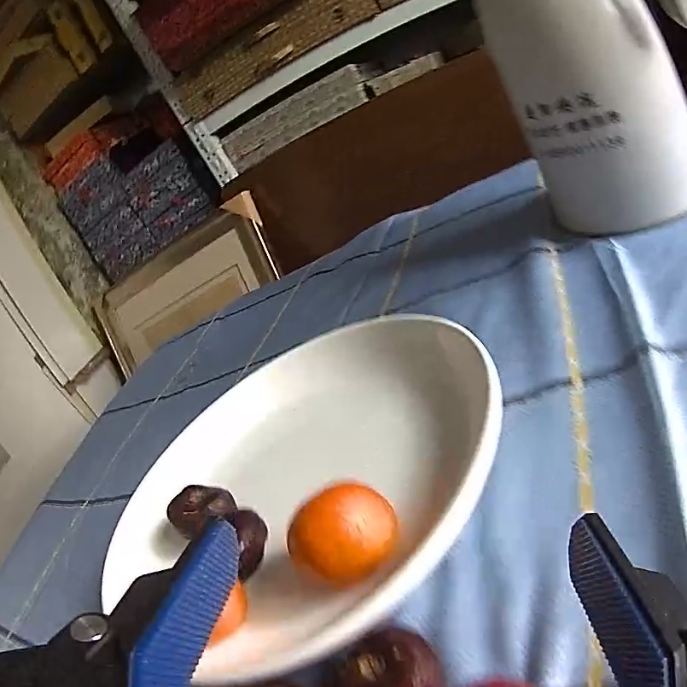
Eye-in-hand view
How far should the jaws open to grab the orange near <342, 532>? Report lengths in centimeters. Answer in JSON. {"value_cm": 4.1}
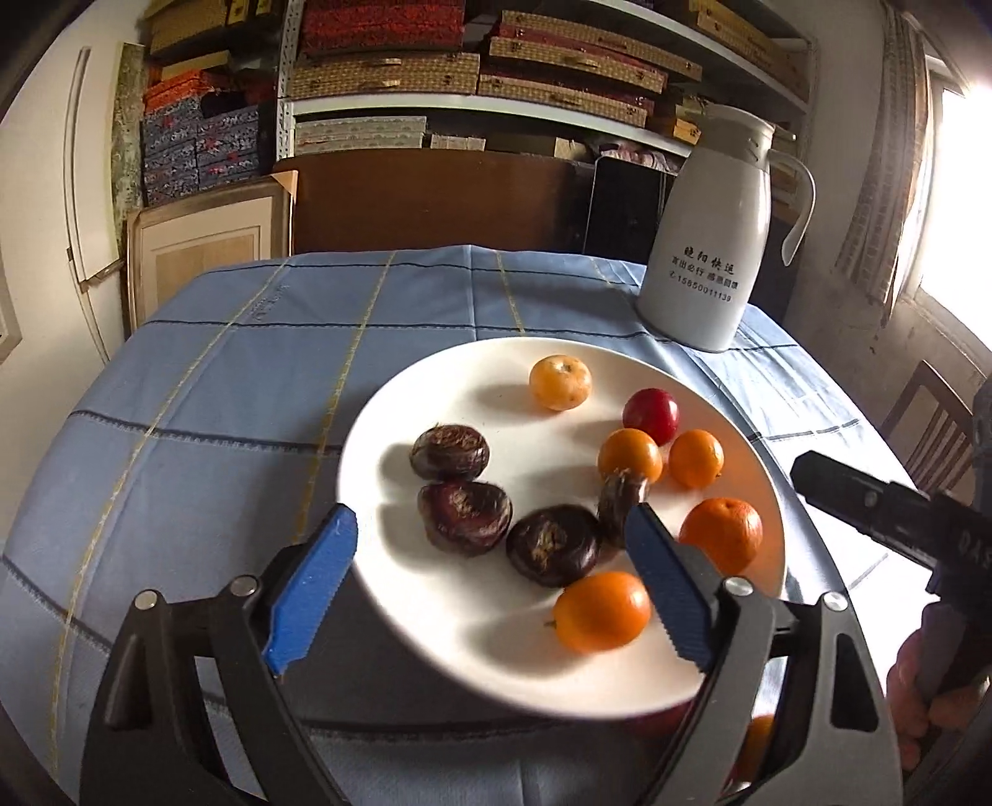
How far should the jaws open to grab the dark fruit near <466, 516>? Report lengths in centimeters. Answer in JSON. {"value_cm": 4.1}
